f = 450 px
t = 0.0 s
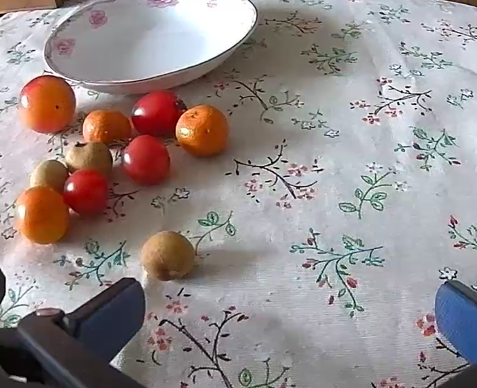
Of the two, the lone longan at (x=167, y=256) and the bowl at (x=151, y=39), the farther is the bowl.
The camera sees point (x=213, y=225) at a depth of 24.8 centimetres.
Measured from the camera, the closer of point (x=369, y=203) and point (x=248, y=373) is point (x=248, y=373).
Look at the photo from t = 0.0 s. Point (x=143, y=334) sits 20.0 centimetres from the camera.
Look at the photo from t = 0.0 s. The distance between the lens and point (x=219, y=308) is 20.9 centimetres.
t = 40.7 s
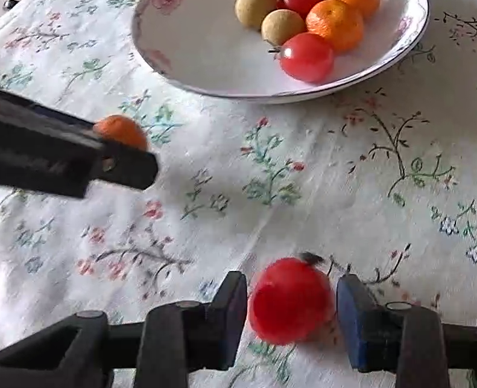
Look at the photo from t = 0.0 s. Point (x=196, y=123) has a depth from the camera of 27.1 centimetres.
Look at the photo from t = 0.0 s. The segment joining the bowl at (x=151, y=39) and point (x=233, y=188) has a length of 20.3 centimetres.
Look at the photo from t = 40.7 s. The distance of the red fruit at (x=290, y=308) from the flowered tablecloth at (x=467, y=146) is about 14.0 centimetres.
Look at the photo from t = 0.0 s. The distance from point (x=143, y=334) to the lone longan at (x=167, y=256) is 4.0 centimetres.
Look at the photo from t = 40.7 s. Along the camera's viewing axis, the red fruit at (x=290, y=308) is 13.3 centimetres out.
